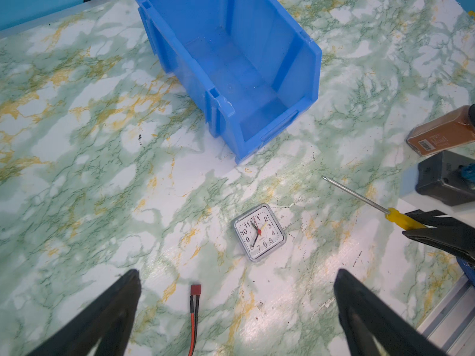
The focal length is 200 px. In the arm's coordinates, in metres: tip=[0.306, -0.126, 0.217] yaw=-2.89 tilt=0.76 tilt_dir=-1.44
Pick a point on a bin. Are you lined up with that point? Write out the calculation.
Bin: at (310, 77)
Where the gripper would land if it went straight down: (216, 247)
Error right in the picture ≈ 0.125 m
Error up in the picture ≈ 0.213 m
Picture right, in the arm's axes = (cos(yaw), sin(yaw)) = (cos(-2.89), sin(-2.89)) = (-0.969, -0.249)
Picture up, in the arm's axes = (-sin(yaw), cos(yaw)) = (0.249, -0.969)
Move = error right × picture right + error up × picture up = 0.125 × (-0.969, -0.249) + 0.213 × (0.249, -0.969) = (-0.068, -0.238) m
Goal = tip + move = (0.306, -0.126) + (-0.068, -0.238) = (0.238, -0.364) m
Length of the move = √((-0.068)² + (-0.238)²) = 0.248 m
Lined up (within 0.02 m)? 0.248 ≥ 0.02, so no
